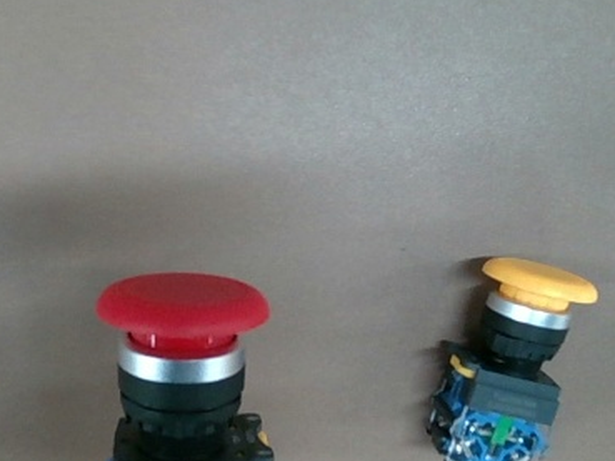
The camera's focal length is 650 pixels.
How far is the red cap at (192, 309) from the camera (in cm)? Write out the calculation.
Actual size ≈ 4.0 cm
Opposite edges: (100, 297), (267, 319)
Apparent size = √((267 − 100)² + (319 − 297)²) = 168 px
Depth = focal length × actual size / apparent size = 650 × 4.0 / 168 = 15.5 cm
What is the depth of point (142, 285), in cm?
16.1
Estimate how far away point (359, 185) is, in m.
0.243
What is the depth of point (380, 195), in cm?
24.4
